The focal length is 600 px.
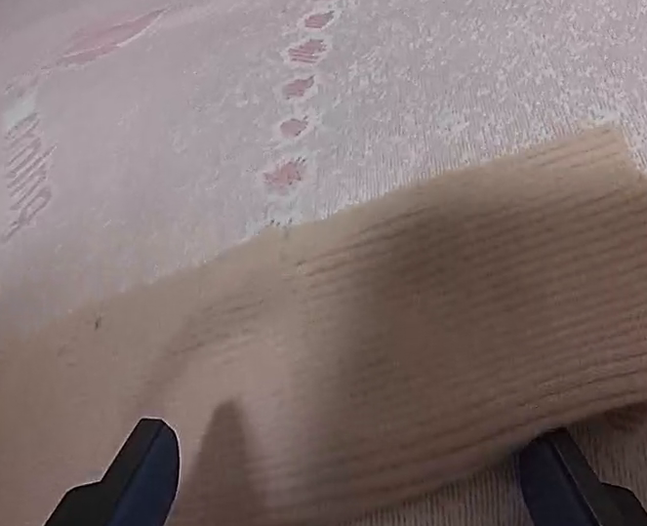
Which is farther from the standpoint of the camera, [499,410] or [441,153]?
[441,153]

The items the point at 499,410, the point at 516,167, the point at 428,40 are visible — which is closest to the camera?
the point at 499,410

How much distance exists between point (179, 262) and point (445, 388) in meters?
0.092

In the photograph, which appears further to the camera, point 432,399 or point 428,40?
point 428,40

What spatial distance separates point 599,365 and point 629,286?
1.6 cm

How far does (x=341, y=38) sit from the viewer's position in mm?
202

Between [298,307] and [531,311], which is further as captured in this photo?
[298,307]

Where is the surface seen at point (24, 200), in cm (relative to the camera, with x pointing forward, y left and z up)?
(23.7, 12.9, 2.7)

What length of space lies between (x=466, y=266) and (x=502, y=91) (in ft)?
0.212

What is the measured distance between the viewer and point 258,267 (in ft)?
0.479

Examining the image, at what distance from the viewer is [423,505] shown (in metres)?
0.103

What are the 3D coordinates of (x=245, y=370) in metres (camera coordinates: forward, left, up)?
(0.132, 0.017, -0.024)

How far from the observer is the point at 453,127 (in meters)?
0.155

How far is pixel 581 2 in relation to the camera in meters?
0.164

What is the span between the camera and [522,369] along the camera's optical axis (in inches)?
3.96

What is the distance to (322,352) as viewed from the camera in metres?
0.124

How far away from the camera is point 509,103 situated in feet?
0.496

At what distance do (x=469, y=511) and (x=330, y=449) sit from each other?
30mm

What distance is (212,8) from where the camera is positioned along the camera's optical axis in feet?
0.870

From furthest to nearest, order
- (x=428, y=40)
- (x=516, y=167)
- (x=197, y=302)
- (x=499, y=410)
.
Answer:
(x=428, y=40) > (x=197, y=302) > (x=516, y=167) > (x=499, y=410)

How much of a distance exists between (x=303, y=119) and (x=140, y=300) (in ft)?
0.241

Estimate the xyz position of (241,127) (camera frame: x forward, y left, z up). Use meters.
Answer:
(0.195, 0.027, 0.045)

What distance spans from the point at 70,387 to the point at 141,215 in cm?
6.3
